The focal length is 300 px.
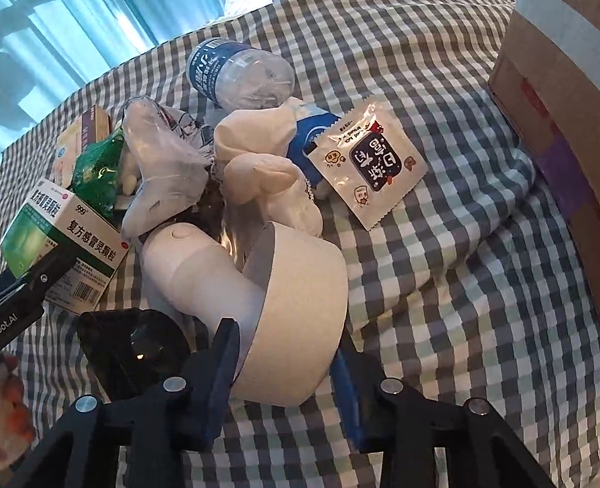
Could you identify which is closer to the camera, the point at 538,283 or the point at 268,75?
the point at 538,283

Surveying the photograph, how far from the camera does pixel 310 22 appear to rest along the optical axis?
260 millimetres

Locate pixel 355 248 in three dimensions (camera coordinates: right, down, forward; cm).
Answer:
(3.3, 0.3, 17.8)

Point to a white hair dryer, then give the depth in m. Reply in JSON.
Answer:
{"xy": [283, 308], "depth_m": 0.098}

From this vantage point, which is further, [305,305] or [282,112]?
[282,112]

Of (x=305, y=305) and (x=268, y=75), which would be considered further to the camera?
(x=268, y=75)

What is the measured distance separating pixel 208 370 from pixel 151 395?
19mm

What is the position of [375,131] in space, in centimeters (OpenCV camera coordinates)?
(4.7, -7.0, 17.4)

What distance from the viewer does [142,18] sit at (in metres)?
1.354

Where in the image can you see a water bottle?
[239,69]

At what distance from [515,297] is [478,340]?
3.5cm

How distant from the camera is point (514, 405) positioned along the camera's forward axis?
11.5cm

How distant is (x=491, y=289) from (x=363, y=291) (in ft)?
0.252

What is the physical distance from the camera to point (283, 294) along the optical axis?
0.100m

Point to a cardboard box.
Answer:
(586,128)

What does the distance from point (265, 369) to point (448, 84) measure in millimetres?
256

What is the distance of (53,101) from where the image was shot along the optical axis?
0.819 m

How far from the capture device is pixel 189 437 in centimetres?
5.8

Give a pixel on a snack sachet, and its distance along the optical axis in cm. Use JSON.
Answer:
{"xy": [369, 162], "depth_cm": 17.4}

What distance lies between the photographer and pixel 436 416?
0.215ft

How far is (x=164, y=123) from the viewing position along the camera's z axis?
13.2 cm
